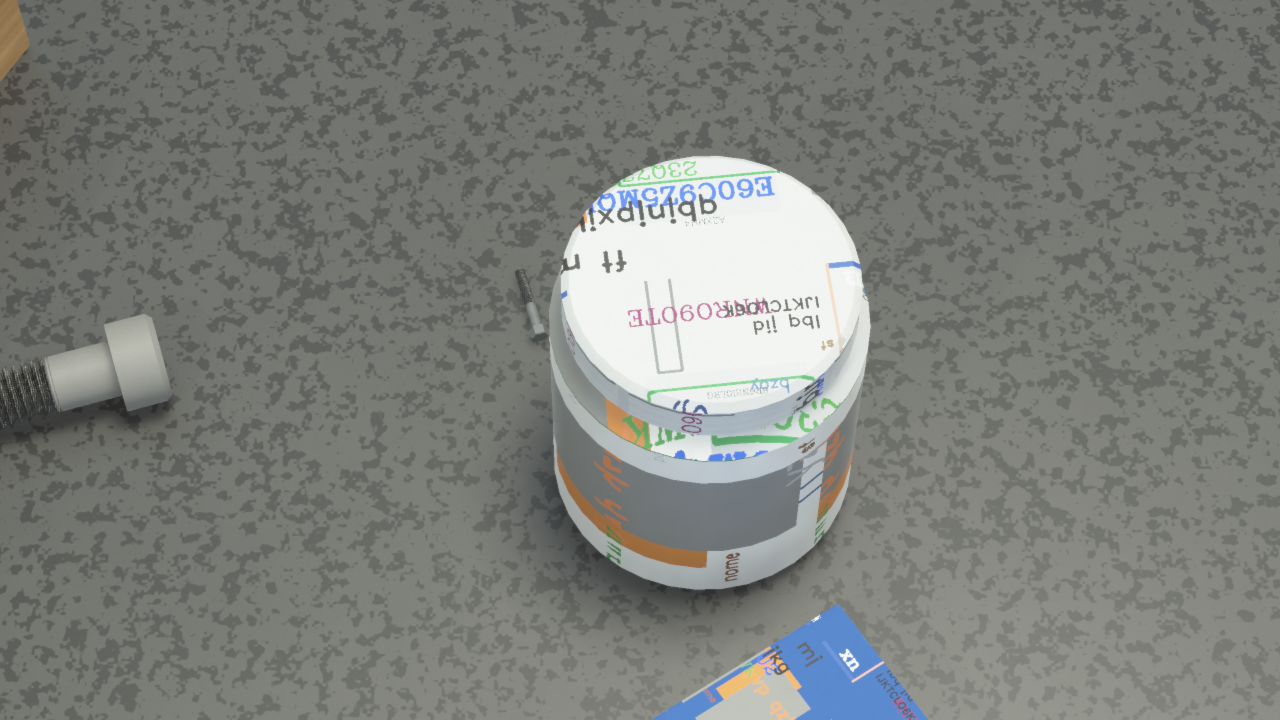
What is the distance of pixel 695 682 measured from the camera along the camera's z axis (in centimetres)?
78.8

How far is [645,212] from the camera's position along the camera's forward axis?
0.744 meters

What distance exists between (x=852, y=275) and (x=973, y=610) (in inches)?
4.53

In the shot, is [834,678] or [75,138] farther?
[75,138]

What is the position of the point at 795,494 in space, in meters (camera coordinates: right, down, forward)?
(0.040, 0.034, 0.762)

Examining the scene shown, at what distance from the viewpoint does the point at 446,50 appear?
890mm

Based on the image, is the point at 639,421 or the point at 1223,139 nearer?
the point at 639,421

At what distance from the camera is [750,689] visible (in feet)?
2.481

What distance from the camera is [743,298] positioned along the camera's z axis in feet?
2.400

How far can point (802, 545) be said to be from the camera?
79.4cm

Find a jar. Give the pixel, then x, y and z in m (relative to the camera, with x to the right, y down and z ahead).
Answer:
(706, 371), at (0.016, 0.003, 0.721)

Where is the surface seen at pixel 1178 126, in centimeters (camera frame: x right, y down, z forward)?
(15.9, -6.9, 87.8)

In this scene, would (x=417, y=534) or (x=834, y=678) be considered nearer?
(x=834, y=678)

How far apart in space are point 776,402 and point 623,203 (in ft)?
0.219

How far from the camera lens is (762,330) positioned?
72.7cm

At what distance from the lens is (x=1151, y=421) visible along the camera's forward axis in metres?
0.828

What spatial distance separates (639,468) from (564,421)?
0.029m

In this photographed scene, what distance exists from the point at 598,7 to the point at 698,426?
8.46 inches
